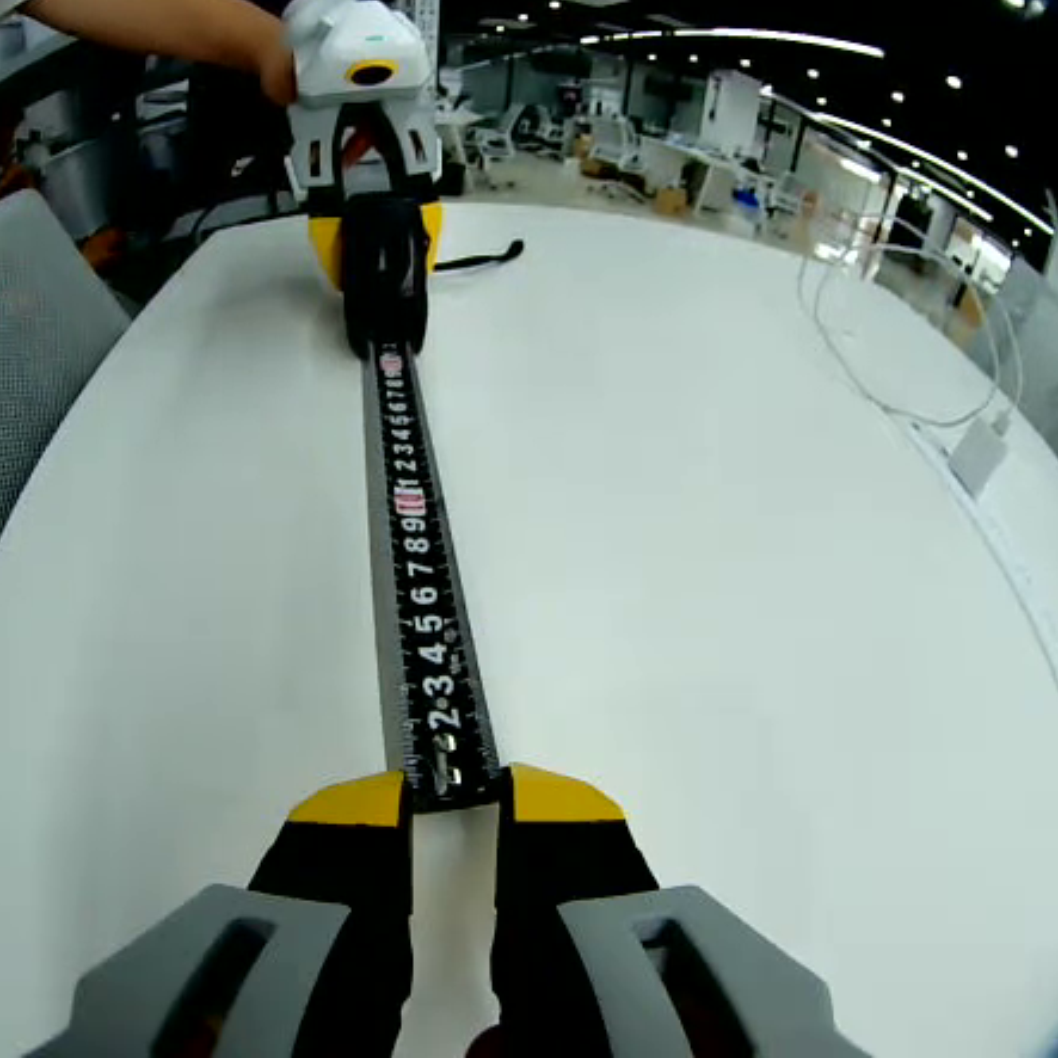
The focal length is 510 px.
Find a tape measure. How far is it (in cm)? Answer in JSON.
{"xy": [428, 662], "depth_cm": 13.9}
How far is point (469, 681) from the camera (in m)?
0.135
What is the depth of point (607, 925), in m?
0.048
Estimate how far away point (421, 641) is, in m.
0.144
